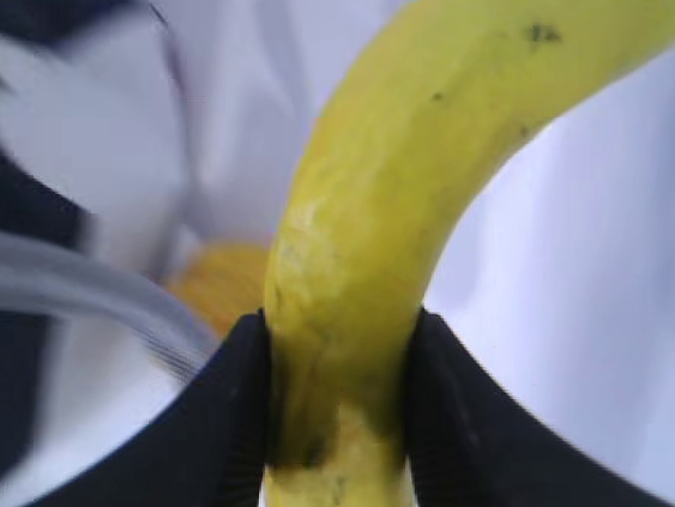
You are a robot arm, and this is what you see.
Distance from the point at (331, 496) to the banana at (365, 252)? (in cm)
Best guess: 4.7 centimetres.
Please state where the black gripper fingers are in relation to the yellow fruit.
The black gripper fingers are on either side of the banana.
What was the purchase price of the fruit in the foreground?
The photograph does not show its price.
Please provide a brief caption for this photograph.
Banana between black gripper fingers
